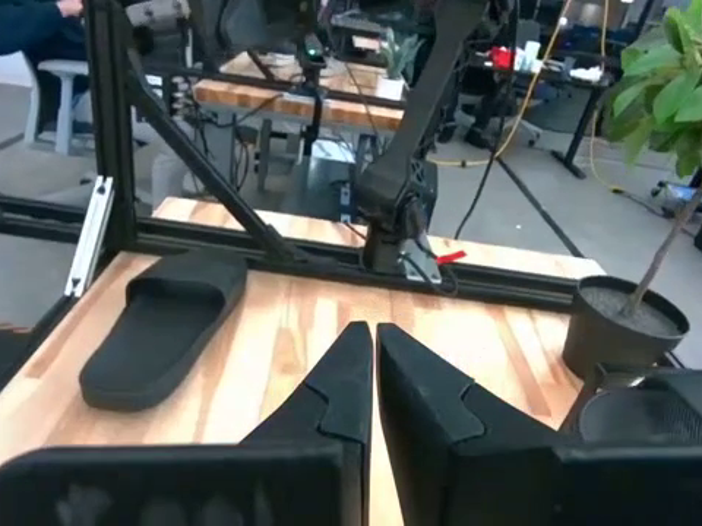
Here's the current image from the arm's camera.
Q: The spot at pixel (8,374) vs the spot at pixel (110,148), which is nearer the lens? Use a full sentence.
A: Between the spot at pixel (8,374) and the spot at pixel (110,148), the one that comes first in depth is the spot at pixel (8,374).
Q: Check whether the spot at pixel (695,130) lies at a greater depth than the spot at pixel (421,437). Return a boolean.
A: True
Q: Need to know how much deeper the spot at pixel (89,303) is than the spot at pixel (680,371). Use a full sentence.
A: How much farther the spot at pixel (89,303) is than the spot at pixel (680,371) from the camera: 25.6 cm.
Q: More than 80 cm between the camera and the spot at pixel (27,285)? Return a boolean.
A: True
